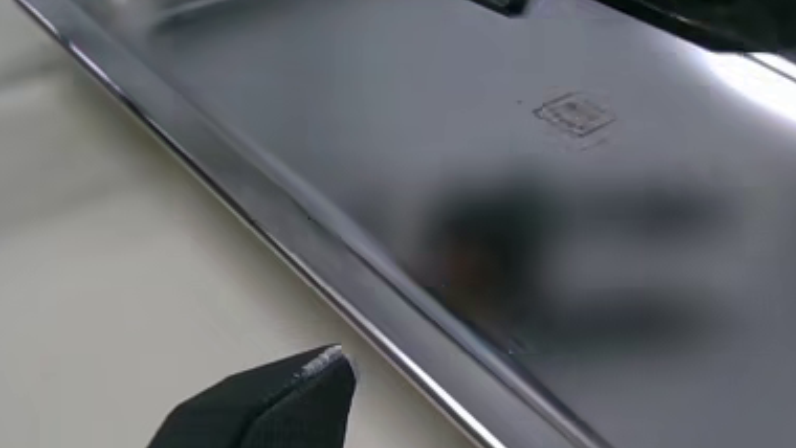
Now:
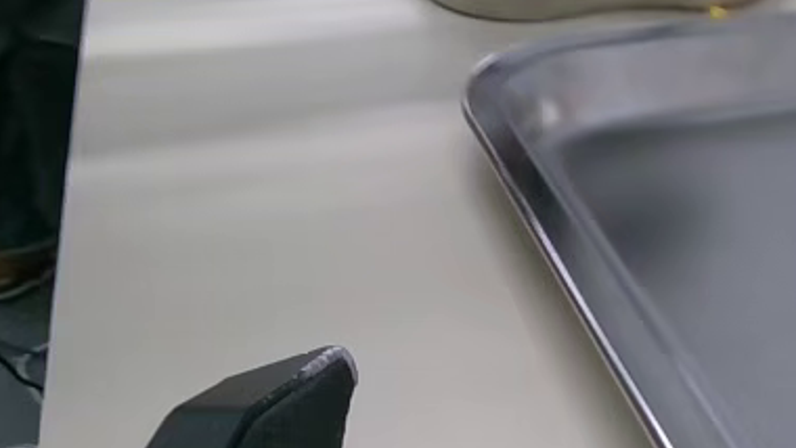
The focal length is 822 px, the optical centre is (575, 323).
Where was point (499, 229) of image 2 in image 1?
[95, 115]
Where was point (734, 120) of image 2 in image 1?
out of view
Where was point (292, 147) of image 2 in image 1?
out of view
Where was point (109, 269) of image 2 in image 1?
out of view
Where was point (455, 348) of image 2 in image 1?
[73, 228]
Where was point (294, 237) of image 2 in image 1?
out of view
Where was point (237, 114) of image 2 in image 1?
out of view
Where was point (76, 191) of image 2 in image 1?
out of view
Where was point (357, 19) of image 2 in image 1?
out of view
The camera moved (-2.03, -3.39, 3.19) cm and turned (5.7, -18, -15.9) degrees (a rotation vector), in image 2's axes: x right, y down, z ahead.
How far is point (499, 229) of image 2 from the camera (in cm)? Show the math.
Match in image 1: (95, 115)
Lens distortion: small
Corrected for the turn = (95, 115) rotated by (-5.7, 18, 15.9) degrees = (453, 143)
Disparity in y = 143 − 229 = -86 px
Pixels from centre = 143 − 323 = -180 px
Depth = (focal length × move down − pixels from centre × move ahead) / disparity = (822 × (-3.39) − (-180) × 3.19) / (-86) = (-2786.58 − (-574.2)) / (-86) = -2212.38 / (-86) = 25.7 cm
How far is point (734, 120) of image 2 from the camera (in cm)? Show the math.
Match in image 1: out of view, so can't triangulate
Estimated depth ≈ 31.1 cm
